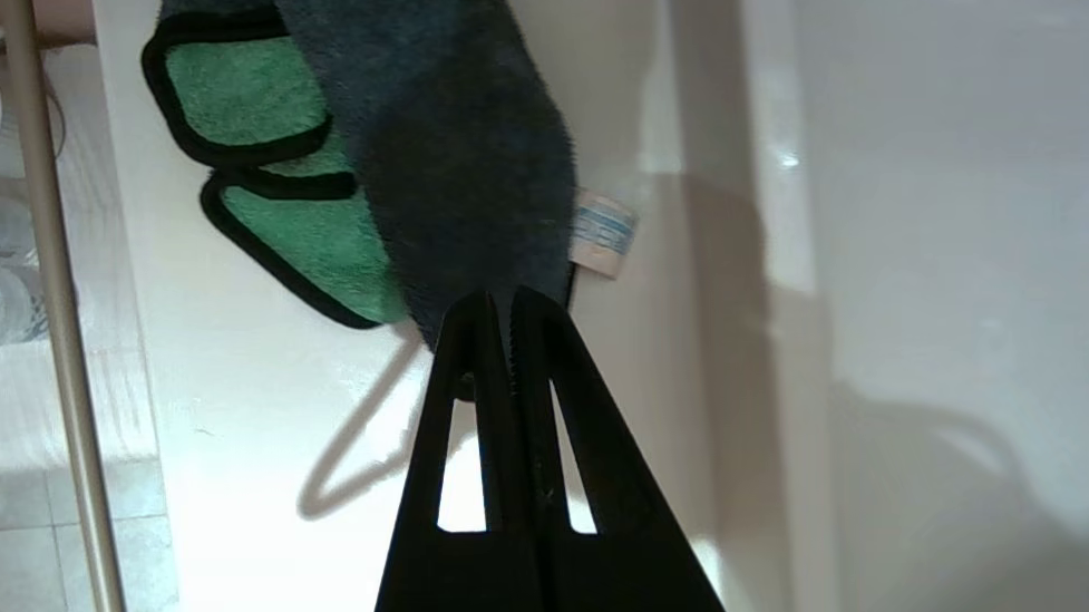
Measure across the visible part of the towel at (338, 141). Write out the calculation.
Actual span ≈ 14.1 cm
Edge pixels: (174, 141), (571, 141)
Span in pixels = 571 - 174 = 397 px
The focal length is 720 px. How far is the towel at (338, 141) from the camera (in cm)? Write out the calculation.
Distance from the camera = focal length · actual span / span in pixels = 720 · 14.1 / 397 = 25.6 cm
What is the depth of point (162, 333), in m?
0.288
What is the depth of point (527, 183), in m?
0.236
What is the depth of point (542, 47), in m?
0.279
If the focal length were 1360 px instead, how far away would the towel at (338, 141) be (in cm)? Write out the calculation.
Distance from the camera = focal length · actual span / span in pixels = 1360 · 14.1 / 397 = 48.3 cm
